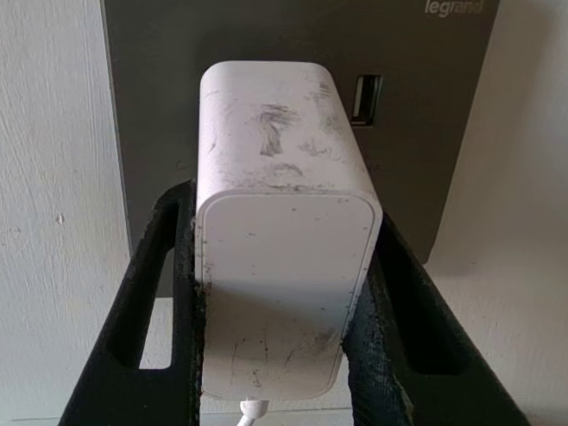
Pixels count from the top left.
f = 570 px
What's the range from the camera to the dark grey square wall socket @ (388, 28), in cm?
~12.5 cm
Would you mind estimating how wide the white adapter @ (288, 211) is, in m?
~0.029 m
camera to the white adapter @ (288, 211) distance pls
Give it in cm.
~8.9 cm
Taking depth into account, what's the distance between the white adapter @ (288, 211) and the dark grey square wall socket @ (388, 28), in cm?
~6.1 cm
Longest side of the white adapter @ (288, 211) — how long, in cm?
~7.0 cm
